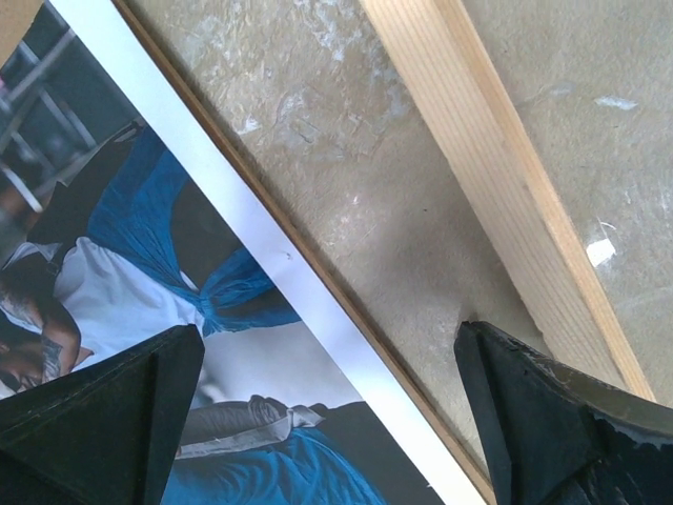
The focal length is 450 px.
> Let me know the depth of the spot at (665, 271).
126 mm from the camera.
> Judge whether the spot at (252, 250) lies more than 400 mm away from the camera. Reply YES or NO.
NO
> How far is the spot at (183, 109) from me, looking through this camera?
Around 141 mm.
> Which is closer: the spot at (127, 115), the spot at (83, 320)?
Closer: the spot at (127, 115)
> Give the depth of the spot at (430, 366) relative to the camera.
Estimated at 159 mm.
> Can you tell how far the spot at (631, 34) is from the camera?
That's 107 mm.
